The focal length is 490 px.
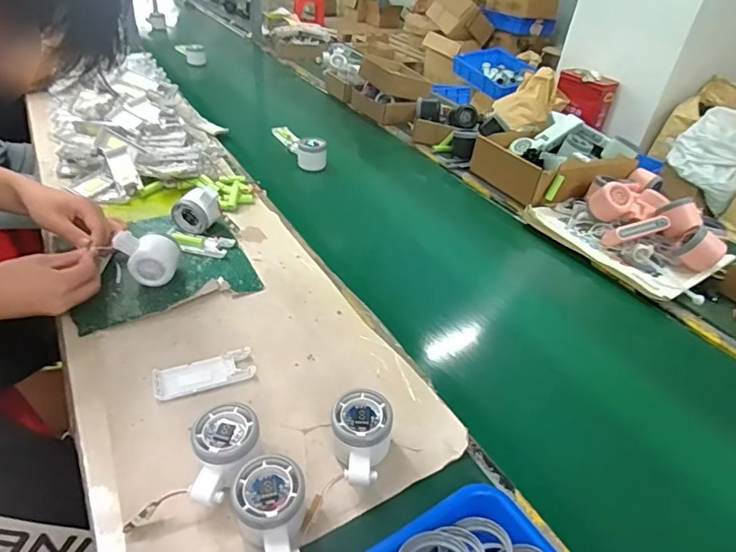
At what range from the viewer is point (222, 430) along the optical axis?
0.425 m

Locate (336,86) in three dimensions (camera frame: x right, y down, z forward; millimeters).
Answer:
(-87, -513, 1320)

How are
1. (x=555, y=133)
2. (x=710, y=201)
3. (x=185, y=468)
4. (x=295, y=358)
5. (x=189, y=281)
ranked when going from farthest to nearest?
(x=710, y=201) > (x=555, y=133) > (x=189, y=281) > (x=295, y=358) > (x=185, y=468)

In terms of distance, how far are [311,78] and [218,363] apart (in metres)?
1.168

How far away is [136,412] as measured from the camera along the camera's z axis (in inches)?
19.21

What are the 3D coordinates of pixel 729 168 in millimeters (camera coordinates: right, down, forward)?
(1434, -427, 1936)

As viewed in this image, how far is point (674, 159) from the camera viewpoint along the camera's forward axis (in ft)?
6.786

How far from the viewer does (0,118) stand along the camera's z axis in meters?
1.238

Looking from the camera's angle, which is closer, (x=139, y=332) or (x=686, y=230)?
(x=139, y=332)

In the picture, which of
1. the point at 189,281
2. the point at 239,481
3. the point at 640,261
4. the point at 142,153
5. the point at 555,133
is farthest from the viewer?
the point at 555,133

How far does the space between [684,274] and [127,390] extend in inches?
30.91

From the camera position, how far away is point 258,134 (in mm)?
2026

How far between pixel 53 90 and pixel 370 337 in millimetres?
1021

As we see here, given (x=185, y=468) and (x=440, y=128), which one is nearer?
(x=185, y=468)

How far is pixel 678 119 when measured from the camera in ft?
7.299

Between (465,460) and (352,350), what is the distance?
0.581ft

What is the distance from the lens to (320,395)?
528 millimetres

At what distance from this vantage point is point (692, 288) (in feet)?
2.332

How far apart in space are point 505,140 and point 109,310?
803 mm

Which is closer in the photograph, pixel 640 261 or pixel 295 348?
pixel 295 348

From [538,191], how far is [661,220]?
7.87 inches

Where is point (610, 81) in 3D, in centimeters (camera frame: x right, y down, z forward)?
(119.2, -95.7, 240.4)

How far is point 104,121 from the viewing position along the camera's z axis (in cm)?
87.5
